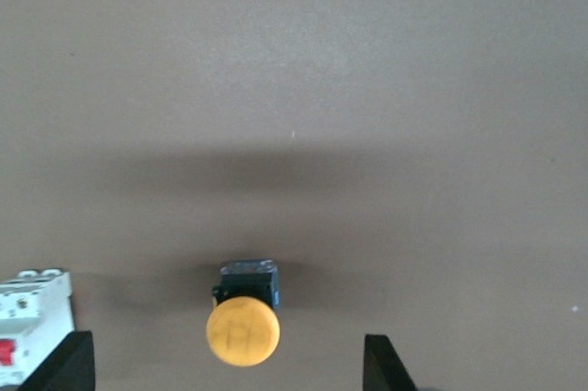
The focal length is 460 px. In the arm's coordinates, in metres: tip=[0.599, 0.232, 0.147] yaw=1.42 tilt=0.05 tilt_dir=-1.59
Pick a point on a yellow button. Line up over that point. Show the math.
Yellow button: pixel (243, 326)
Where the gripper would land: (257, 239)
Gap right in the image ≈ -0.004 m
Gap up in the image ≈ -0.028 m
Image right, in the arm's axes = (cos(yaw), sin(yaw)) = (cos(1.42), sin(1.42)) = (0.150, 0.989)
Image up, in the arm's axes = (-sin(yaw), cos(yaw)) = (-0.989, 0.150)
Move = gap right · image right + gap up · image up = -0.004 · (0.150, 0.989) + (-0.028) · (-0.989, 0.150) = (0.027, -0.008) m
Goal = tip + move = (0.599, 0.232) + (0.027, -0.008) = (0.626, 0.224) m
Distance to move = √(0.027² + (-0.008)²) = 0.028 m
Lined up before moving (within 0.02 m)? 0.028 ≥ 0.02, so no
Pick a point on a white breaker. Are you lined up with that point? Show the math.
White breaker: pixel (27, 308)
Where the gripper would land: (257, 239)
Gap right in the image ≈ -0.142 m
Gap up in the image ≈ -0.034 m
Image right, in the arm's axes = (cos(yaw), sin(yaw)) = (cos(1.42), sin(1.42)) = (0.150, 0.989)
Image up, in the arm's axes = (-sin(yaw), cos(yaw)) = (-0.989, 0.150)
Move = gap right · image right + gap up · image up = -0.142 · (0.150, 0.989) + (-0.034) · (-0.989, 0.150) = (0.012, -0.146) m
Goal = tip + move = (0.599, 0.232) + (0.012, -0.146) = (0.611, 0.086) m
Distance to move = √(0.012² + (-0.146)²) = 0.146 m
Lined up (within 0.02 m)? 0.146 ≥ 0.02, so no
